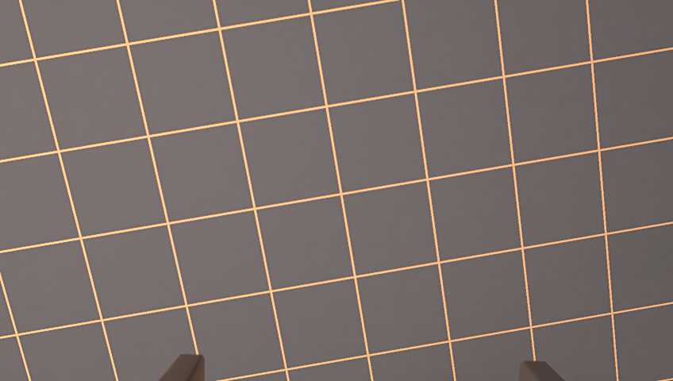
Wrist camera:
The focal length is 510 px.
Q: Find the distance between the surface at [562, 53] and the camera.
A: 24.7 centimetres
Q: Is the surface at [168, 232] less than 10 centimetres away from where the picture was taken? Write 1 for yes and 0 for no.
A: 0
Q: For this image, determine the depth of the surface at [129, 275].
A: 25.6 centimetres
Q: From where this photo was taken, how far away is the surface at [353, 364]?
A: 26.8 centimetres
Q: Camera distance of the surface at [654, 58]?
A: 24.9 centimetres
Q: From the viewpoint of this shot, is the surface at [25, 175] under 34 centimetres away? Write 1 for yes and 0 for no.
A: 1
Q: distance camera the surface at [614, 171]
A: 25.7 centimetres
